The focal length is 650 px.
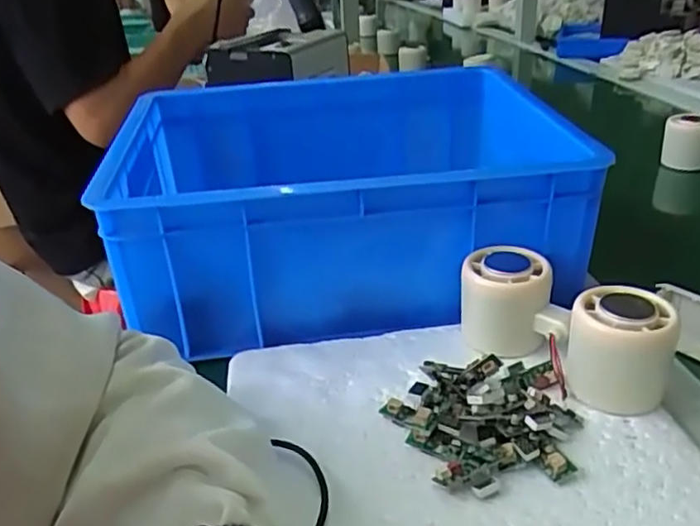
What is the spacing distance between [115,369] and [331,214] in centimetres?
16.5

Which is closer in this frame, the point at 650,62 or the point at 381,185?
the point at 381,185

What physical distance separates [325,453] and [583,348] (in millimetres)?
154

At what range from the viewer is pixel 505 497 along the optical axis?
31.5cm

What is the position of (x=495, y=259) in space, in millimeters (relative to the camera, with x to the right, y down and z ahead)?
(94, -2, 418)

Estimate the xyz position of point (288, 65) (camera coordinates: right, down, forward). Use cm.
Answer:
(-6.7, -21.3, 70.4)

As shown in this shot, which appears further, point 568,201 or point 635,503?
point 568,201

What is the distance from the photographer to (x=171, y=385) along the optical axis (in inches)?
11.85

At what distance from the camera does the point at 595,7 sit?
1.47 m

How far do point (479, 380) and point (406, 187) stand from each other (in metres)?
0.12

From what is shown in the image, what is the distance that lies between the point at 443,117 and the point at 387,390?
0.31 meters

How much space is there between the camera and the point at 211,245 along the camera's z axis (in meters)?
0.42

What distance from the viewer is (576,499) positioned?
1.023 feet

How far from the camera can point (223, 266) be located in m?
0.43

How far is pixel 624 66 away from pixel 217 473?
119.0 cm

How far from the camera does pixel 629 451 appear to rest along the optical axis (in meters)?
0.34

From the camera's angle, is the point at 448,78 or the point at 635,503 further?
the point at 448,78

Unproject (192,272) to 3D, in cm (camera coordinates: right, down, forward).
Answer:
(-10.4, 0.6, 43.1)

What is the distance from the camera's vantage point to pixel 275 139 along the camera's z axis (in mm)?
620

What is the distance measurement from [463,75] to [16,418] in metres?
0.48

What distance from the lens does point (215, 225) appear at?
1.331 feet

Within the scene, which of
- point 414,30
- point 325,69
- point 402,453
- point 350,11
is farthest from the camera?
point 414,30

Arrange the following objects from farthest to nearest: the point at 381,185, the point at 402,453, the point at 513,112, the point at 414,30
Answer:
1. the point at 414,30
2. the point at 513,112
3. the point at 381,185
4. the point at 402,453
